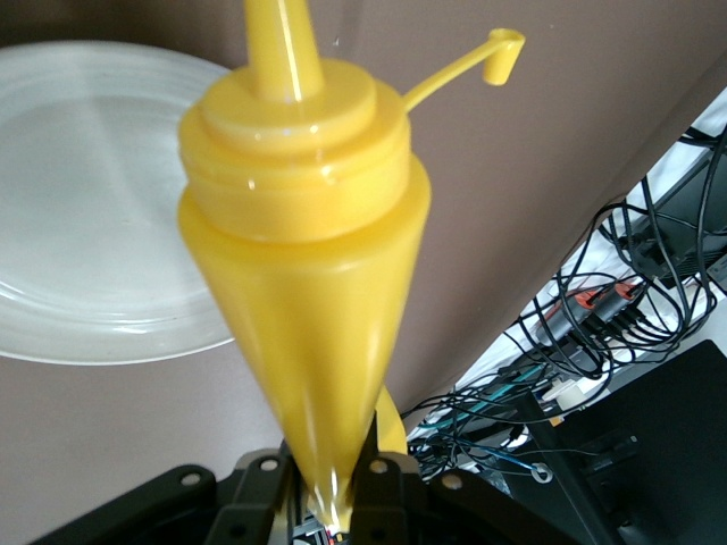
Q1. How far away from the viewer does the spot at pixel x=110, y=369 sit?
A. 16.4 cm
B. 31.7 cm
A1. B.

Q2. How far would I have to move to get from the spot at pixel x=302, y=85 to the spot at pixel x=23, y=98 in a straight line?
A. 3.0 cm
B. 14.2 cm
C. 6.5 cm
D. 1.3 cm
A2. B.

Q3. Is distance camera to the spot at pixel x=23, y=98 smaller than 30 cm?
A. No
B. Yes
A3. B.

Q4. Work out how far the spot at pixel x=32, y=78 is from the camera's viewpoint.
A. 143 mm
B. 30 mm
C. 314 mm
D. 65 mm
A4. A.

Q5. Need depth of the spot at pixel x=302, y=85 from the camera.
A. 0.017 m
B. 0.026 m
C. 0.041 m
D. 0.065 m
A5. D.

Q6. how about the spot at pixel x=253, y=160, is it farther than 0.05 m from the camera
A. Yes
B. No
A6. A.

